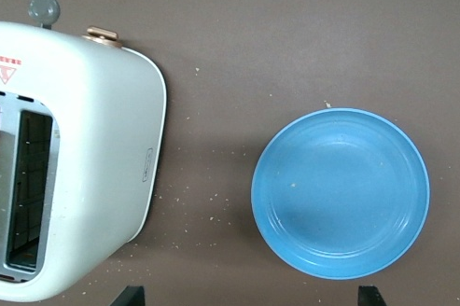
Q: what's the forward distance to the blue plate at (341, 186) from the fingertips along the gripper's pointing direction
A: 26.1 centimeters
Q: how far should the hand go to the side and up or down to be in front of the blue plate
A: right by 8.7 centimeters, up by 0.6 centimeters
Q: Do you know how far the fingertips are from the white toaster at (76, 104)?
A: 19.9 centimeters
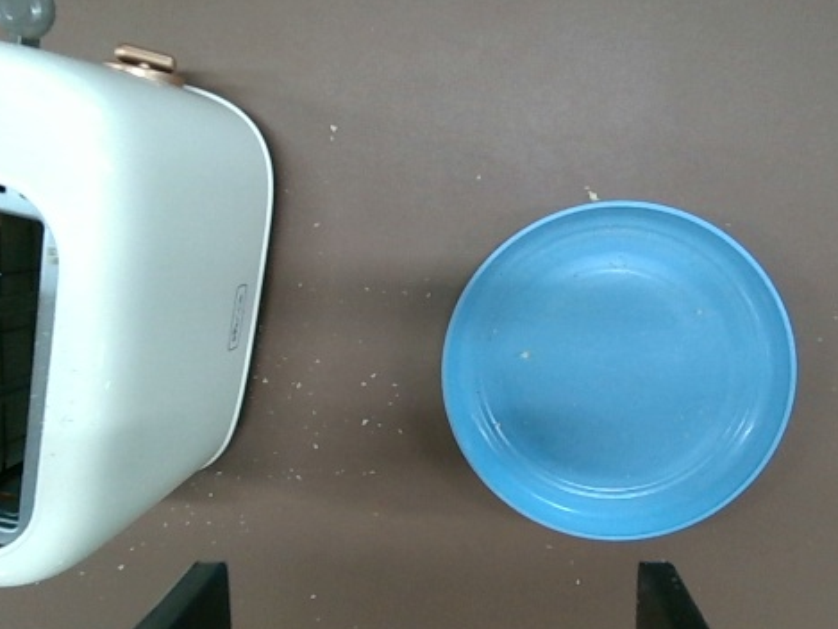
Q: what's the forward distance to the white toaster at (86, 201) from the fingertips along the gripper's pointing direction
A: 10.0 centimeters
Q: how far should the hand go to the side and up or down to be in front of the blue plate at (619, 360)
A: right by 9.2 centimeters, up by 1.5 centimeters
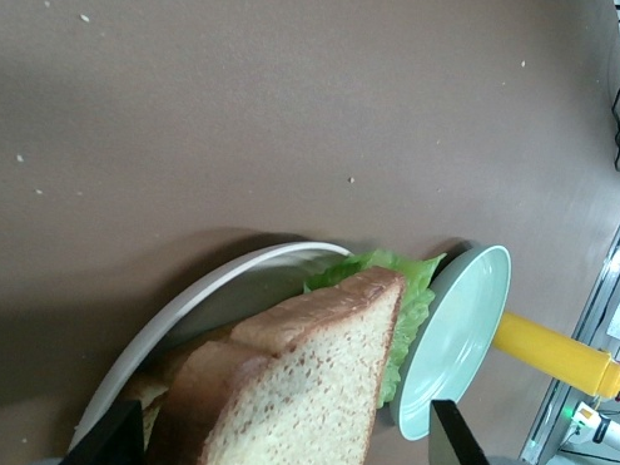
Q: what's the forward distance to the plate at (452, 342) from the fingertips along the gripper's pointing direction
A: 35.1 centimeters
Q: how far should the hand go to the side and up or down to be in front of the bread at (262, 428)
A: left by 0.9 centimeters, down by 0.9 centimeters
